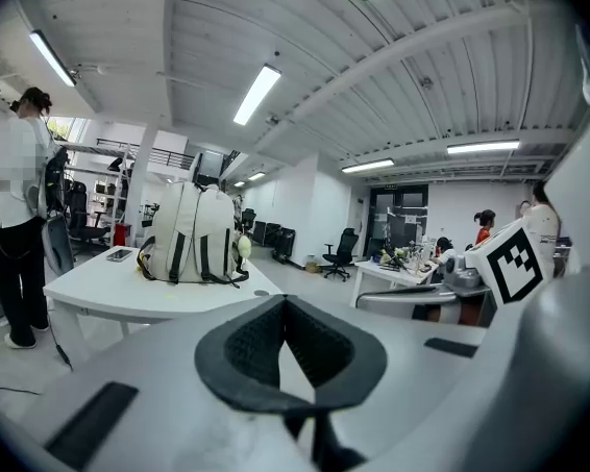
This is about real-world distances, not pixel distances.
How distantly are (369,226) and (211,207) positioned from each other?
5.43 m

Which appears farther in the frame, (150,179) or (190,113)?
(150,179)

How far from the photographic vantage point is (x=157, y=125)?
80.41 inches

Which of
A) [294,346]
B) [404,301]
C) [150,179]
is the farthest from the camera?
[150,179]

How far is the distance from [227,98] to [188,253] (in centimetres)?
269.6

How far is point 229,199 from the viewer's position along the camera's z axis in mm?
691

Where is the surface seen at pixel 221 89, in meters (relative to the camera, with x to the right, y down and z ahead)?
(-1.053, -2.154, 1.593)

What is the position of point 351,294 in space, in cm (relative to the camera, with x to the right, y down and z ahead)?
(102.2, 105.6, 271.7)

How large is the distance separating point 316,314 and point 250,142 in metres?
4.14

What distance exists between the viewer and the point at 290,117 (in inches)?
83.49

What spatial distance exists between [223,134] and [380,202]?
505.2cm

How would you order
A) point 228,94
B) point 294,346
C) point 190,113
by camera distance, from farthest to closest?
point 190,113
point 228,94
point 294,346

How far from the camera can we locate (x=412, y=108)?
1.57m

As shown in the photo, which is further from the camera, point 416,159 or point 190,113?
point 416,159

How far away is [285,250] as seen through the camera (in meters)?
3.89

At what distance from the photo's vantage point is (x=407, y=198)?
167.69 inches

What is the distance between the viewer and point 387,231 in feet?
4.48

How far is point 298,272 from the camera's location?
3.50 metres

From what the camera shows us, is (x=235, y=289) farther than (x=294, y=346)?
Yes

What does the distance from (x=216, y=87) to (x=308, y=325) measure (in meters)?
2.86

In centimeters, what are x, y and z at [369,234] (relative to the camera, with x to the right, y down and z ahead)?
(254.3, -0.8, 515.9)

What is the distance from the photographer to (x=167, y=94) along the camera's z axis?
1.34 meters

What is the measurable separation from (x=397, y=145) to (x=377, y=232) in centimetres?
294.3
